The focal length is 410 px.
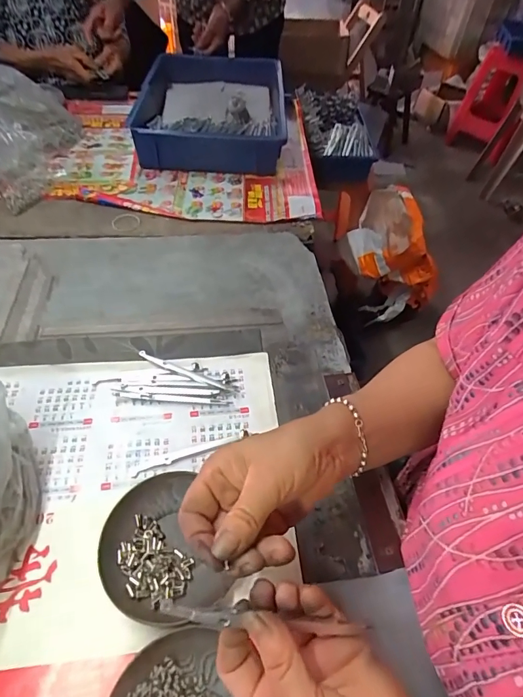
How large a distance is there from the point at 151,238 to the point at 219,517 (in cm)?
47.8

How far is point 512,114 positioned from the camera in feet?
5.805

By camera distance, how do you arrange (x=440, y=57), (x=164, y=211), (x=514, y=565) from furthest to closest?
(x=440, y=57)
(x=164, y=211)
(x=514, y=565)

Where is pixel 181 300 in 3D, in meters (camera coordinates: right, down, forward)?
(-0.107, -0.065, 0.550)

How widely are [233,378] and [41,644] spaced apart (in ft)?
0.912

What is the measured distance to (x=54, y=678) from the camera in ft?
0.959

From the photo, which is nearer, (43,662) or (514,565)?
(514,565)

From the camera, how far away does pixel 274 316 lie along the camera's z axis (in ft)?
1.757

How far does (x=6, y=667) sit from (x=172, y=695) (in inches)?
4.85

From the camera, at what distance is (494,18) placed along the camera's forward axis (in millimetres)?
2025

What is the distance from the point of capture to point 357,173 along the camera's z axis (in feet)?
3.690

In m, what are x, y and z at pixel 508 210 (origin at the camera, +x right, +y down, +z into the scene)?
(1.119, -0.626, 1.864)

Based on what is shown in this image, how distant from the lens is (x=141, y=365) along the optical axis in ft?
1.543

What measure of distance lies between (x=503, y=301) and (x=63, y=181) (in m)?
0.732

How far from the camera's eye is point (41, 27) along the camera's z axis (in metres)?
1.065

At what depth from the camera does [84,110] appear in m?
0.925

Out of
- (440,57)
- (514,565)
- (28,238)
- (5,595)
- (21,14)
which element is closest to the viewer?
(514,565)

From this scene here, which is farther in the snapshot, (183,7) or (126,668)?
(183,7)

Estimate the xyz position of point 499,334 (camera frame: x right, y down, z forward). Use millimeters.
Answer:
(152, -9, 261)

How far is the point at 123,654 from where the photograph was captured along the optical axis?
0.298 m

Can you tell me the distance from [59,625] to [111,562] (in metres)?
0.053

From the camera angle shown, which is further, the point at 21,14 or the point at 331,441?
the point at 21,14

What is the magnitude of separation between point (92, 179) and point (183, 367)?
0.469 m
